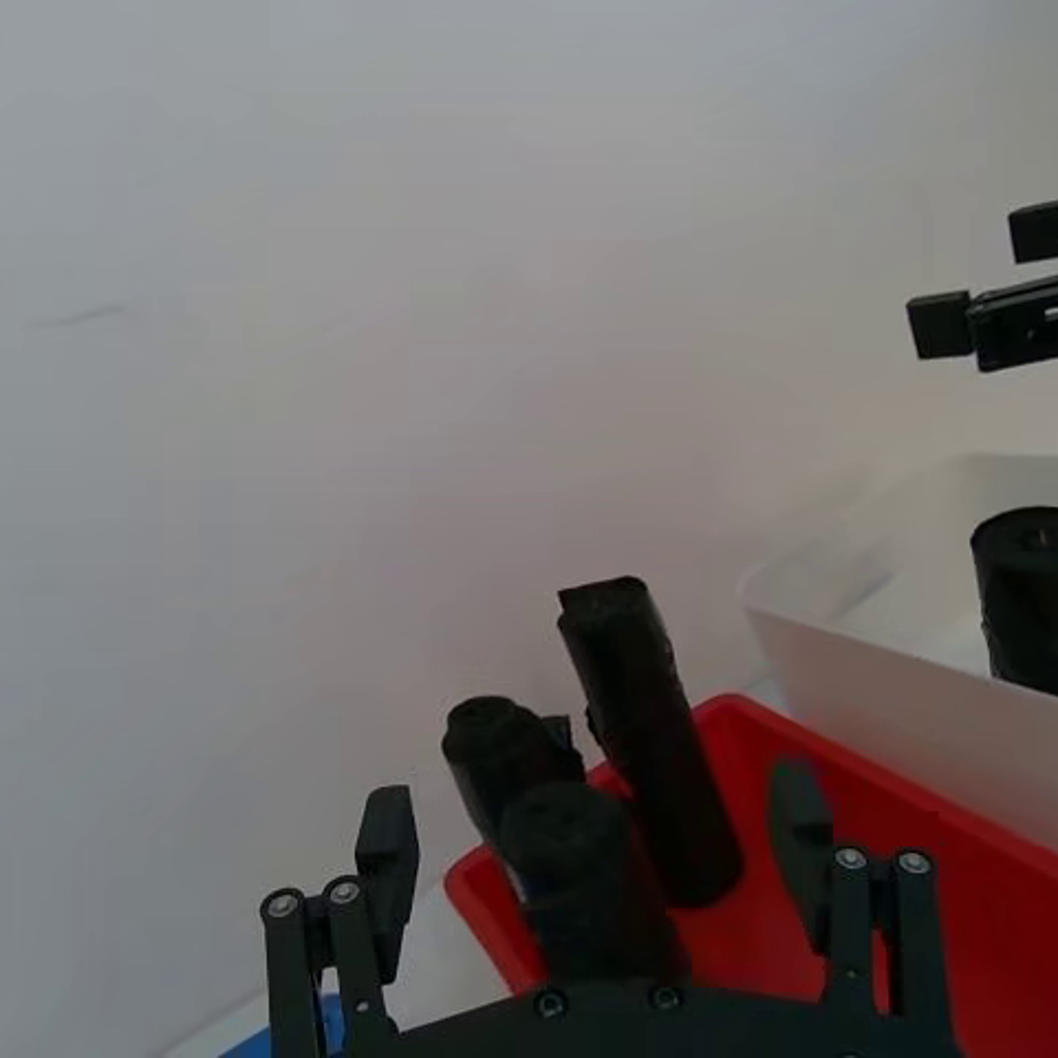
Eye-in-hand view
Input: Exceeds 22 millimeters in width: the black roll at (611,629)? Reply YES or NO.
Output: YES
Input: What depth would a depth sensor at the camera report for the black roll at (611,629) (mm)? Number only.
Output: 369
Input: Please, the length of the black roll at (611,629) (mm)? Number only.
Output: 164
